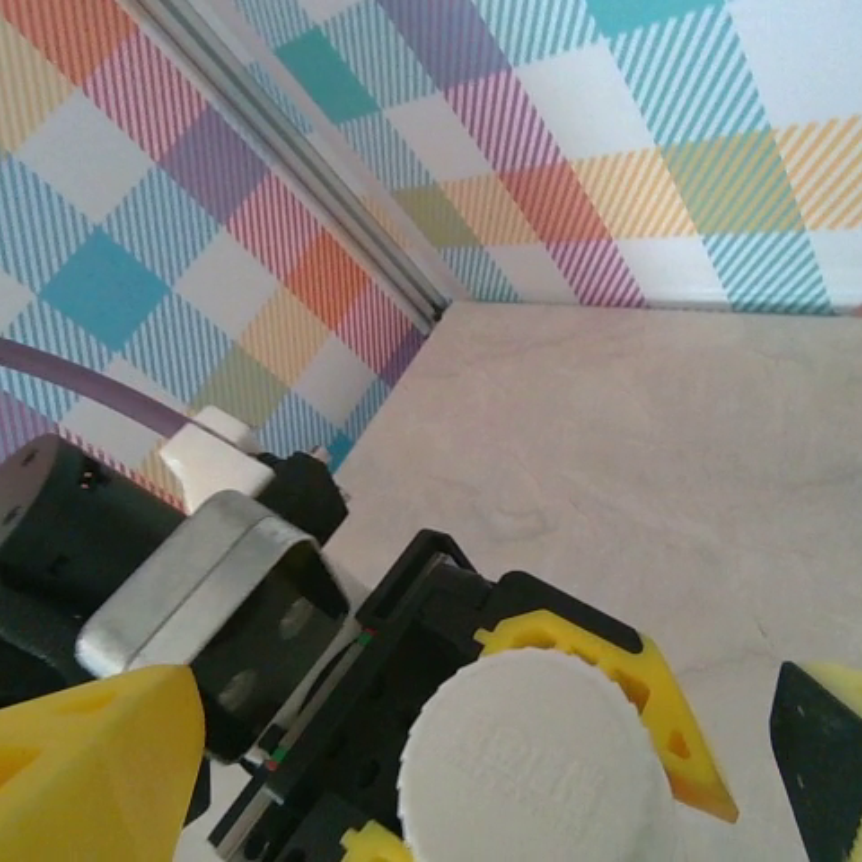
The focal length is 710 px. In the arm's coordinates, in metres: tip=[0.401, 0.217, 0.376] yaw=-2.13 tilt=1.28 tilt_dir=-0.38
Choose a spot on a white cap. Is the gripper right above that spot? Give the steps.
White cap: at (530, 764)
Spot straight below the gripper: (566, 755)
Error right in the image ≈ -0.005 m
Error up in the image ≈ -0.001 m
Image right, in the arm's axes = (cos(yaw), sin(yaw)) = (cos(-2.13), sin(-2.13)) = (-0.531, -0.848)
Image up, in the arm's axes = (-sin(yaw), cos(yaw)) = (0.848, -0.531)
Move = error right × image right + error up × image up = -0.005 × (-0.531, -0.848) + (-0.001) × (0.848, -0.531) = (0.002, 0.005) m
Goal = tip + move = (0.401, 0.217) + (0.002, 0.005) = (0.403, 0.222) m
Distance to move = √(0.002² + 0.005²) = 0.005 m
Lined up (within 0.02 m)? 0.005 < 0.02, so yes
